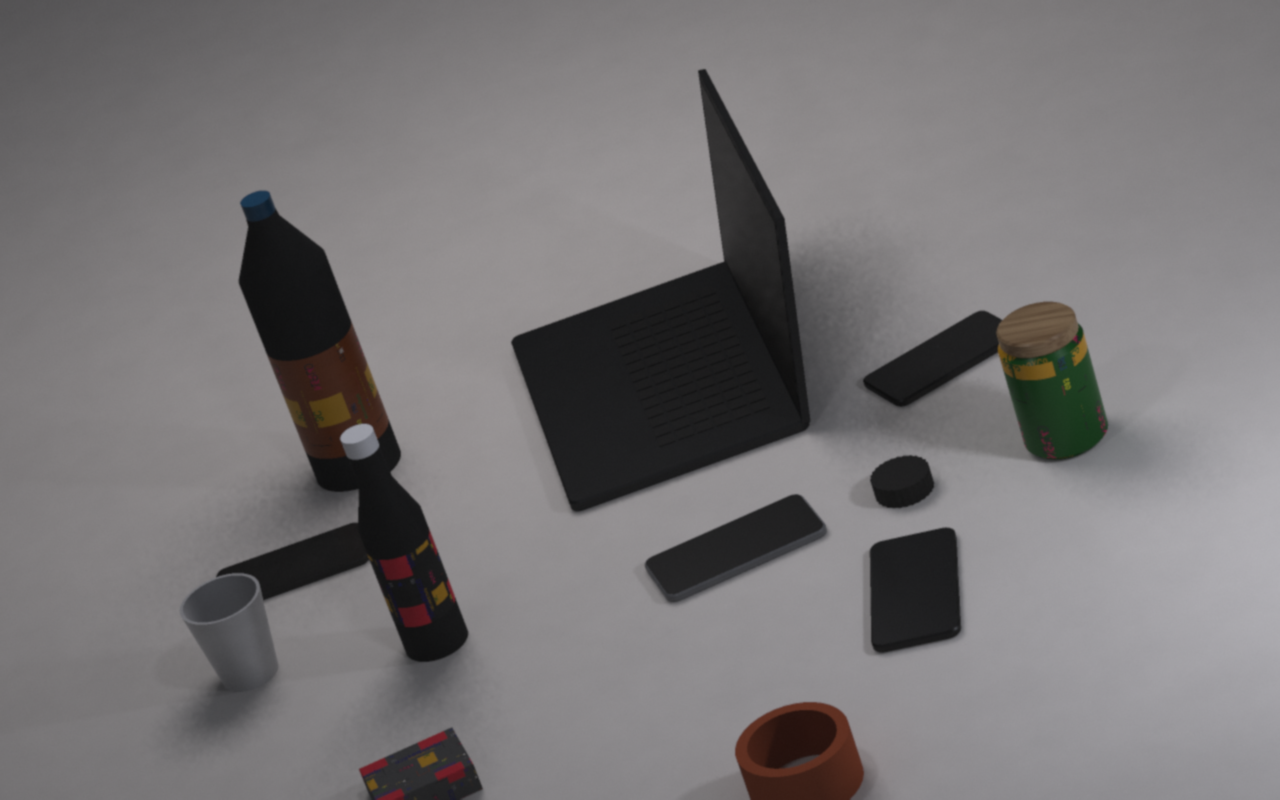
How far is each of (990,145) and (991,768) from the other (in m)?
1.045

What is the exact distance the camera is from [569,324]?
396.6 cm

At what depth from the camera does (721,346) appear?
3.842 meters

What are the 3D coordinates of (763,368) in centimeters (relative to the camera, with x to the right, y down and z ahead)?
(11.9, -3.0, 378.4)

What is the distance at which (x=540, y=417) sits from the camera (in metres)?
3.827

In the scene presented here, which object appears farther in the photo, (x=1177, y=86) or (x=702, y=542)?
(x=1177, y=86)

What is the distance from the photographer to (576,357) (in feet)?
12.815

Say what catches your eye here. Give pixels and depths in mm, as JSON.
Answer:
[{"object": "bottle", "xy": [310, 342], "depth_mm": 3751}, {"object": "jar", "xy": [1051, 380], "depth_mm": 3474}]

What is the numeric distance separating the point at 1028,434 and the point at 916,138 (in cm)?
66.8

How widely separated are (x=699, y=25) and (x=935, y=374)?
0.920m

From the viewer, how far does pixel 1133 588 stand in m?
3.328

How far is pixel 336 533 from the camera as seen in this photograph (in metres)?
3.761

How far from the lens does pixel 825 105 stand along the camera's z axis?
4.235 metres

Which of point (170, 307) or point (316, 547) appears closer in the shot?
point (316, 547)

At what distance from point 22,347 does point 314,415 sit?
0.624m

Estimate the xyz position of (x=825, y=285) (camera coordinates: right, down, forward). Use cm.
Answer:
(18.4, -11.4, 390.9)

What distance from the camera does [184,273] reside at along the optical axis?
4337 mm

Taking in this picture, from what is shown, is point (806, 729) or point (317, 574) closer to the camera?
point (806, 729)
